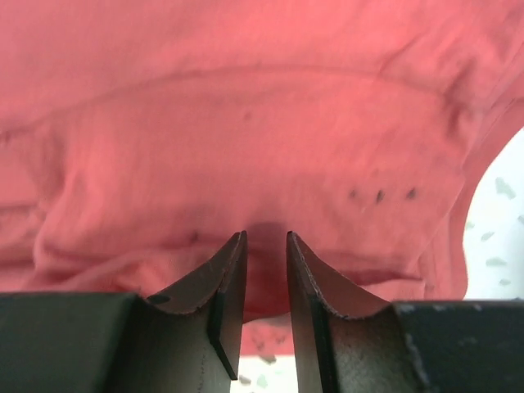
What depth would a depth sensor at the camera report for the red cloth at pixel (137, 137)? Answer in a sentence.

Its depth is about 0.144 m.

